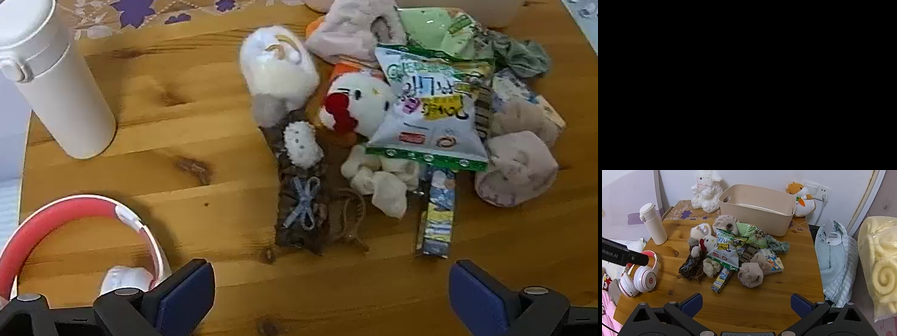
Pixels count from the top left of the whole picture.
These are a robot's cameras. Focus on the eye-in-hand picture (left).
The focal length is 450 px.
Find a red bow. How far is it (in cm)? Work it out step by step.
Position in the image: (342, 111)
Edges: (333, 93), (347, 132)
Size in the image = √((347 - 333)² + (132 - 93)²) = 41 px
True size ≈ 3.9 cm
Distance = focal length × true size / size in the image = 450 × 3.9 / 41 = 42.8 cm
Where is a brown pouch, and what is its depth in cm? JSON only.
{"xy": [301, 205], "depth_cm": 39.1}
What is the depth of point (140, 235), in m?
0.361
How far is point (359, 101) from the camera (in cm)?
40.5
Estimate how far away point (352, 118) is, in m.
0.408
